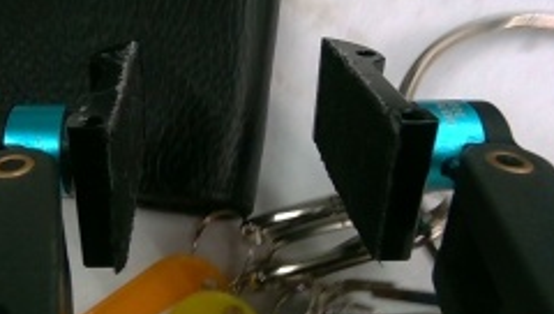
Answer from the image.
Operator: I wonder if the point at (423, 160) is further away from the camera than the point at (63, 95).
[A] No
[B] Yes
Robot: [A]
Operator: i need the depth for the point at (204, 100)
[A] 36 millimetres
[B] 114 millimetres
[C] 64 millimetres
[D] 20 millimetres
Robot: [B]
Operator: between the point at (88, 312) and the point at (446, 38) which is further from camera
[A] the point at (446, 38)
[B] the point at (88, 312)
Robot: [A]
